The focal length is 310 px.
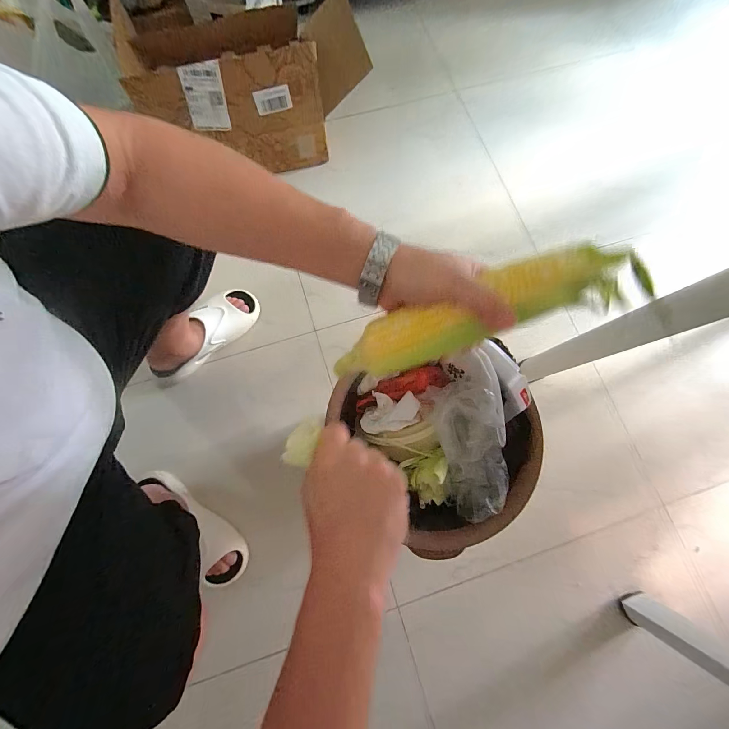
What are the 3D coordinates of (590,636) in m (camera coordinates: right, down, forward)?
(0.435, 0.524, 0.593)

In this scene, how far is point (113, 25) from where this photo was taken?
714 mm

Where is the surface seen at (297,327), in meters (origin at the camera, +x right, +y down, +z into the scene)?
(-0.160, -0.090, 0.742)

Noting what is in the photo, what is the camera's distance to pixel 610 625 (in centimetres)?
60.1

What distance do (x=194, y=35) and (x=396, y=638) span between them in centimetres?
137.6

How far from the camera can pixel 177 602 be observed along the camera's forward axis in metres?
0.31

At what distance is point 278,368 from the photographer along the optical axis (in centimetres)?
71.6

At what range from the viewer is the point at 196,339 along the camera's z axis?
0.63 metres

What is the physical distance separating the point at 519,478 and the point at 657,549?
53.0cm

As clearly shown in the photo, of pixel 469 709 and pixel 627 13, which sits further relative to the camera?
pixel 627 13

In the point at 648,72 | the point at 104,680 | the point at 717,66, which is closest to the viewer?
the point at 104,680

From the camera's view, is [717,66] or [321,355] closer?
[321,355]

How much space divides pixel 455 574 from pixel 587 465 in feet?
1.23

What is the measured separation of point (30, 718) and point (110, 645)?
54mm

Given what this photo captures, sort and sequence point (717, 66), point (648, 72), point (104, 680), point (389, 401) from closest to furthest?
1. point (104, 680)
2. point (389, 401)
3. point (648, 72)
4. point (717, 66)

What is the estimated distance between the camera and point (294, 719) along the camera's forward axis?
18.6 cm

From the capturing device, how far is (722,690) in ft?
2.16

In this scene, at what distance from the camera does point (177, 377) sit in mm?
683

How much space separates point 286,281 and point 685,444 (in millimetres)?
992

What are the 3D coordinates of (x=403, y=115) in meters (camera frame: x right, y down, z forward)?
(0.115, -0.732, 0.906)

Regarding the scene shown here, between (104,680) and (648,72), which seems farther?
(648,72)

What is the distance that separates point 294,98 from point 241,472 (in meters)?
0.83

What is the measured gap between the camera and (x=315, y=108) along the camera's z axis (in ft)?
2.33
